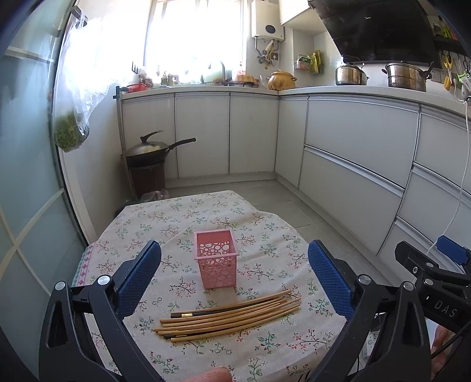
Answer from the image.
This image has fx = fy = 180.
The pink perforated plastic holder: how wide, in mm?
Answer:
approximately 69 mm
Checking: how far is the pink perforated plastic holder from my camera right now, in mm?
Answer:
approximately 292 mm
